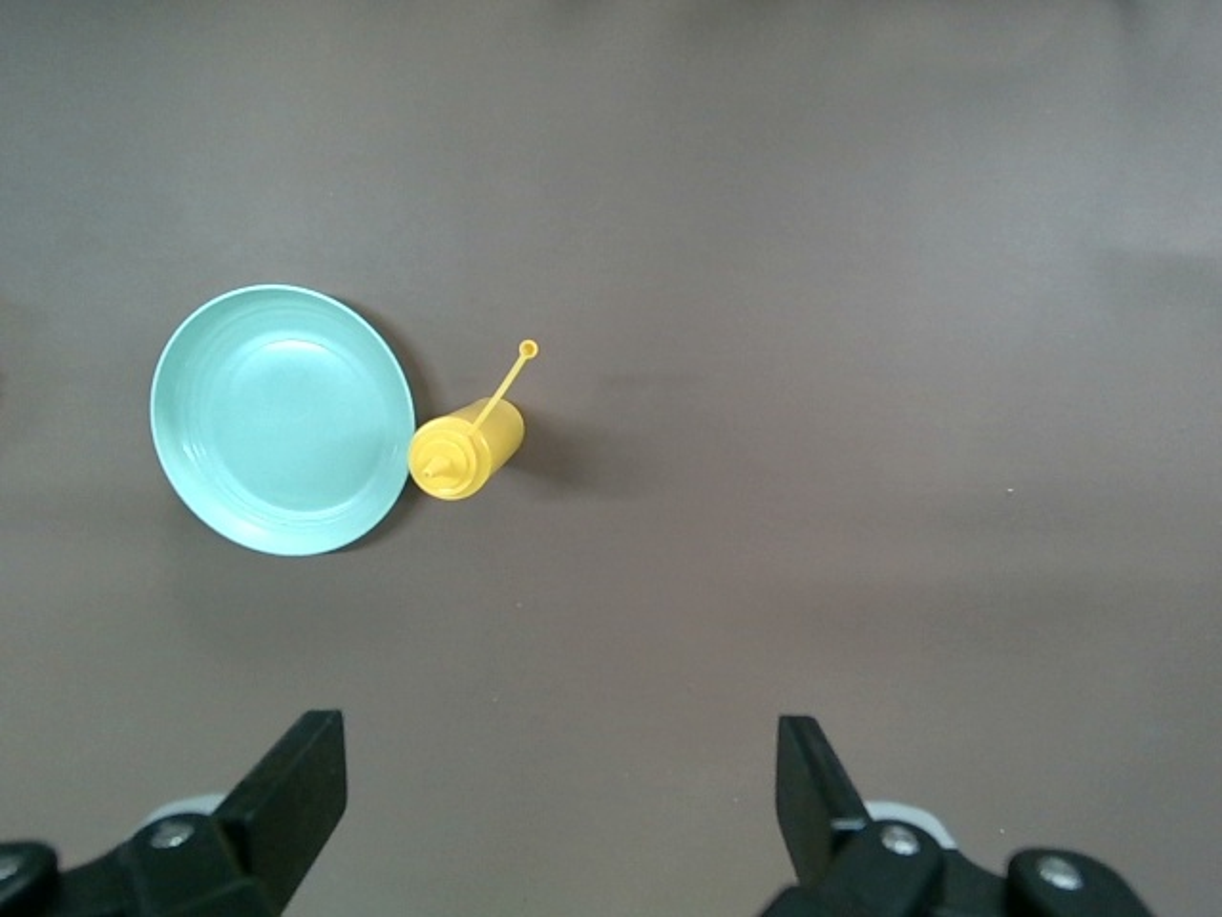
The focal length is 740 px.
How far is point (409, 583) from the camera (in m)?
0.581
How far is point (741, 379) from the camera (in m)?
0.540
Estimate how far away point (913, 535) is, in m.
0.555
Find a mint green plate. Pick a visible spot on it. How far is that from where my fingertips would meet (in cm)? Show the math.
Where the fingertips would meet: at (567, 730), depth ≈ 16.4 cm
Mint green plate: at (281, 400), depth ≈ 55.5 cm
Forward = object depth - fingertip depth = 55.5 - 16.4 = 39.1 cm
Right of the fingertips ≈ -24.1 cm
Down from the fingertips ≈ -10.6 cm
Distance = sqrt(forward^2 + right^2 + down^2) = sqrt(39.1^2 + (-24.1)^2 + (-10.6)^2) = 47.1 cm
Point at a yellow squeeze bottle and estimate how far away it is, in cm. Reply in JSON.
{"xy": [461, 447], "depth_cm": 40.8}
